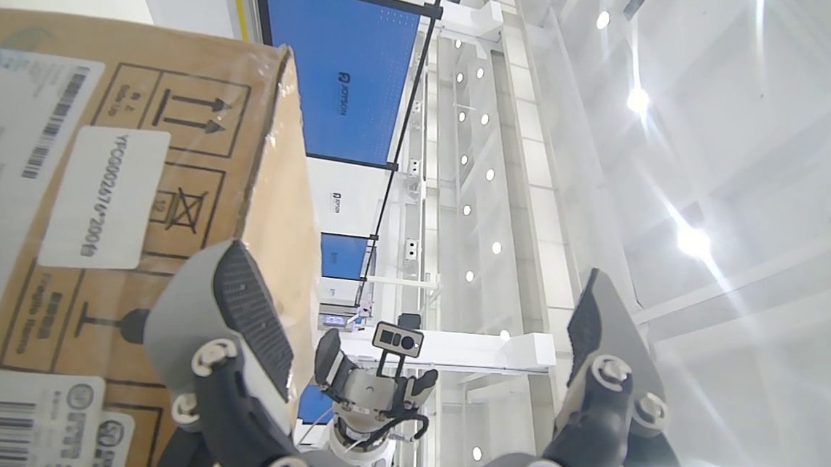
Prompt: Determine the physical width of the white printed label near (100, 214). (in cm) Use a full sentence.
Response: The width across the white printed label near (100, 214) works out to 3.0 cm.

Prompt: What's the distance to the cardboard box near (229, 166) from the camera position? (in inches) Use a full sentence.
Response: From the lens, the cardboard box near (229, 166) is about 4.7 in away.

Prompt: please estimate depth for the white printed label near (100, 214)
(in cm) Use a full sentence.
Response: From the lens, the white printed label near (100, 214) is about 10.5 cm away.

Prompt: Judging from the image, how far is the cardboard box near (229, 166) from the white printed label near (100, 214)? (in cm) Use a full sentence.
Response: Going straight from the cardboard box near (229, 166) to the white printed label near (100, 214) covers 4.2 cm.

